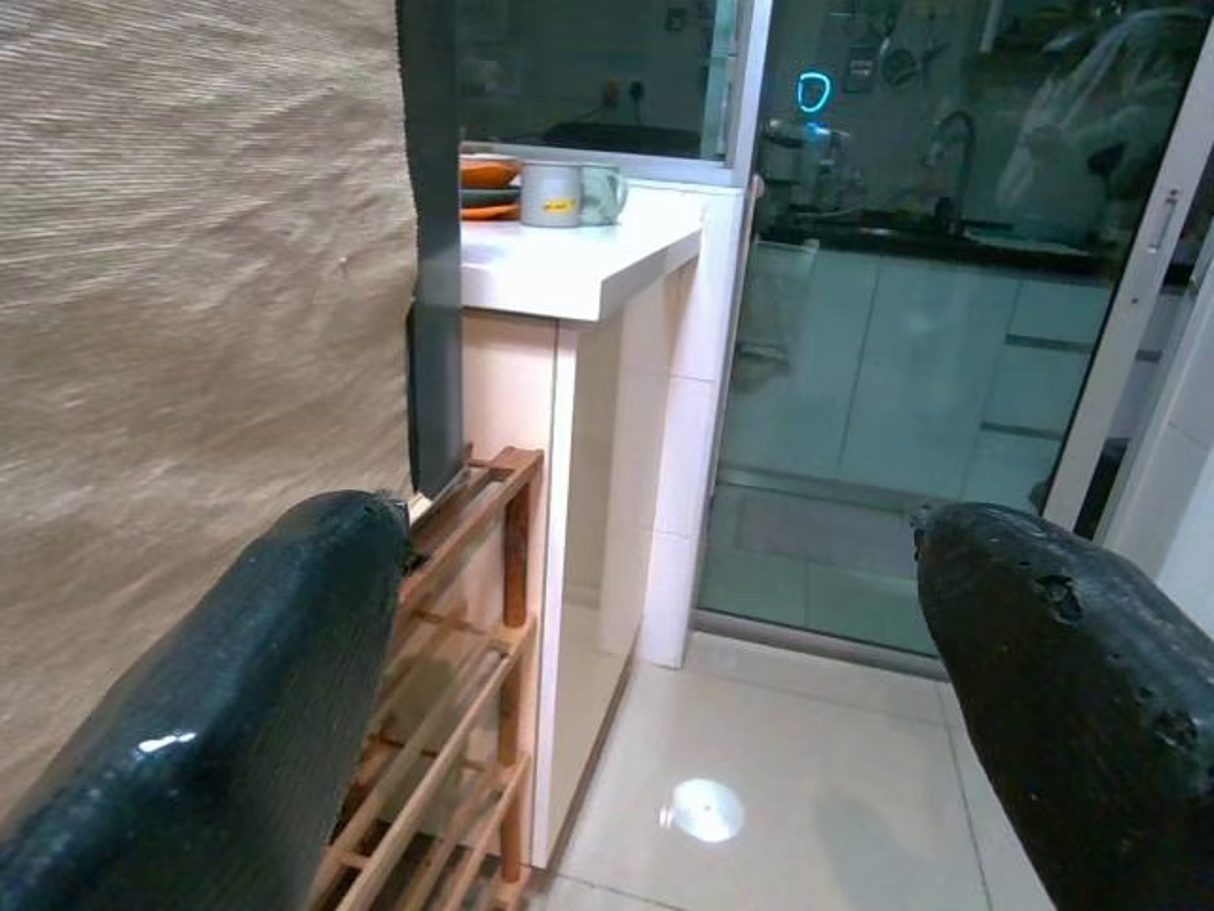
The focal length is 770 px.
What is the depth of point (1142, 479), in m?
1.07
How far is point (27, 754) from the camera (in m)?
0.25
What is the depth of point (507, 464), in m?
0.68
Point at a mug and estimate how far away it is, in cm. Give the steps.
Location: (551, 181)
Opposite edges: (521, 193), (582, 196)
Apparent size = sqrt((582 - 521)^2 + (196 - 193)^2) = 61 px
Actual size ≈ 7.5 cm
Depth = focal length * actual size / apparent size = 770 * 7.5 / 61 = 94.7 cm
